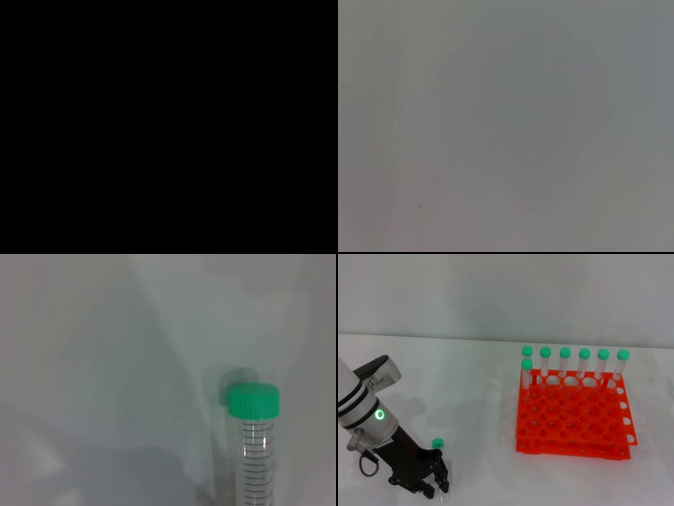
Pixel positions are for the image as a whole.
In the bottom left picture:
Depth reading at the cap located at (x=254, y=400), in inches? -> 7.0 in
Depth comparison between the point at (x=255, y=496) and the point at (x=77, y=410): which is farther? -> The point at (x=255, y=496)
Which of these is closer to the viewer: the point at (x=47, y=288) or the point at (x=189, y=336)? -> The point at (x=47, y=288)
Tell me the distance between the camera and the point at (x=125, y=319). Use inches. -> 6.5 in
How far off is the point at (x=255, y=496) from the cap located at (x=254, y=400), in inches? -> 2.5 in
Find the distance between the point at (x=195, y=289) and the camera. Use inches. -> 6.9 in
distance camera the point at (x=232, y=376)
Use inches. -> 7.8 in
